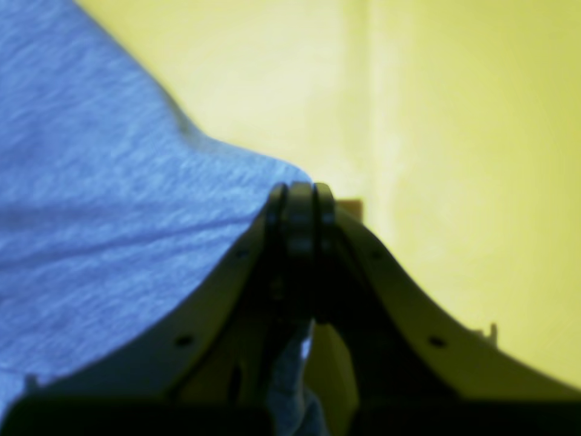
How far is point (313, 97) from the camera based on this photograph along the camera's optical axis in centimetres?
14.0

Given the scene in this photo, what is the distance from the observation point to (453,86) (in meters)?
0.154

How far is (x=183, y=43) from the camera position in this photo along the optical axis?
133 millimetres

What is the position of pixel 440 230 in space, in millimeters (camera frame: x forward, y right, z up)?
(147, 68, -6)

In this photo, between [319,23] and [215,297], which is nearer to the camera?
[215,297]

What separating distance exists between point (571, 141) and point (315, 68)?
5.56 inches

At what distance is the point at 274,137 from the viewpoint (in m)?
0.137

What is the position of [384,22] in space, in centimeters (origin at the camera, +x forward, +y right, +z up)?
(15.0, 4.3, 8.9)

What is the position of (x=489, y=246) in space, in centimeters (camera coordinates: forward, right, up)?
(15.2, 9.4, -1.4)

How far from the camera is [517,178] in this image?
158 millimetres

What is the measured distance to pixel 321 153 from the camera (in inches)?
5.48

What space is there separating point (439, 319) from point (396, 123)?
0.347 ft

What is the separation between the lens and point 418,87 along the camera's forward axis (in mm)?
150

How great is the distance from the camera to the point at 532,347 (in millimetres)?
152

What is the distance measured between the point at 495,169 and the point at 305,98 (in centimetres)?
9.8

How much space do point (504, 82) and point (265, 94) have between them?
0.121m

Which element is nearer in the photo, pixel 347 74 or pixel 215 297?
pixel 215 297

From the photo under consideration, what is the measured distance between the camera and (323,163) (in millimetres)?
139

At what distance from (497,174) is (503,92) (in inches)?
1.66

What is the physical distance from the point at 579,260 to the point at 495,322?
0.061 m
